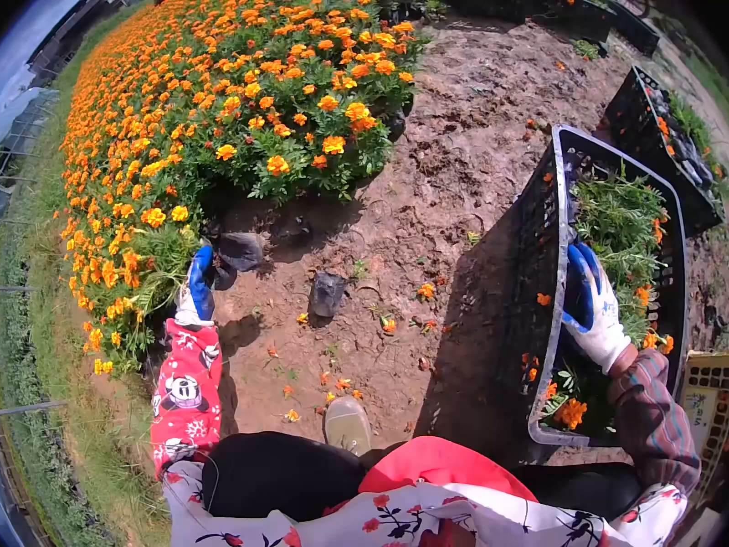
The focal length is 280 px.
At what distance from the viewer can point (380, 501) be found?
198 millimetres

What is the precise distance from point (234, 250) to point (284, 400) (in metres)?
0.368

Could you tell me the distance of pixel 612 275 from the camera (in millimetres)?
313

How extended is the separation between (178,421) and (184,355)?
0.094 metres

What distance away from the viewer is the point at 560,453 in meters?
0.429

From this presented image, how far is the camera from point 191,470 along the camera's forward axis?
0.215 metres

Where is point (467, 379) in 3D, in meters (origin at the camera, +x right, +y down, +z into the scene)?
(0.213, 0.213, 0.515)

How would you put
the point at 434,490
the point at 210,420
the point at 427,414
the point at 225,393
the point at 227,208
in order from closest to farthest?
the point at 434,490 < the point at 210,420 < the point at 427,414 < the point at 225,393 < the point at 227,208

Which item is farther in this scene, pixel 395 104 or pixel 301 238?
pixel 301 238

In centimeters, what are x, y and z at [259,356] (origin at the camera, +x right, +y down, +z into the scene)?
(-24.3, 19.0, 59.6)

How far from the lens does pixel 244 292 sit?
0.634m

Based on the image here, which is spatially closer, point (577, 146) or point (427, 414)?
point (577, 146)

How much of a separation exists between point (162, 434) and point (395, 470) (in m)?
0.328

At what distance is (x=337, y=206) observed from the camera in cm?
63.4

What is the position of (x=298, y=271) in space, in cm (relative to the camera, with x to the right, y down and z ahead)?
(-15.0, -0.5, 62.6)

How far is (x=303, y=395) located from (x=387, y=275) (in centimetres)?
32.2

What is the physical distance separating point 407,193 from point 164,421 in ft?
2.093

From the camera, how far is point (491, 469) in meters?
0.282

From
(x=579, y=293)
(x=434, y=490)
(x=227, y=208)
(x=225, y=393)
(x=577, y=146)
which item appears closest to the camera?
(x=434, y=490)

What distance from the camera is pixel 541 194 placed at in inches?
15.63

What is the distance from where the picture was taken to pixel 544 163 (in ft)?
1.287

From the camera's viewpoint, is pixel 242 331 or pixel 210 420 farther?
pixel 242 331

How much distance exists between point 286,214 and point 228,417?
0.527 metres
